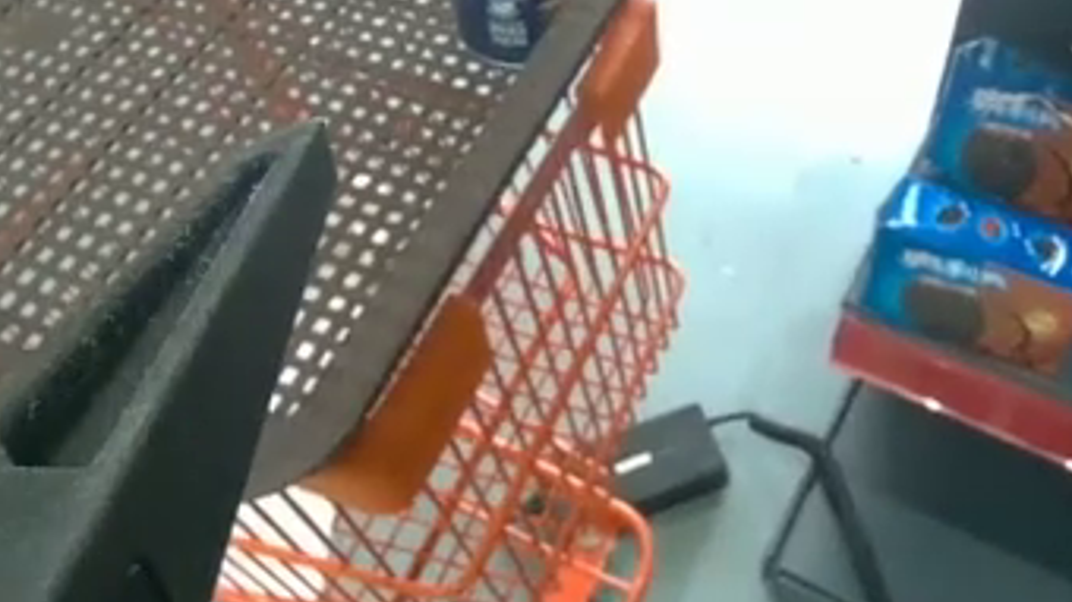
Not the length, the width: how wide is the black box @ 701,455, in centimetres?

about 11.9 cm

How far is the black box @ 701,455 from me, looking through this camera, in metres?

about 1.138 m

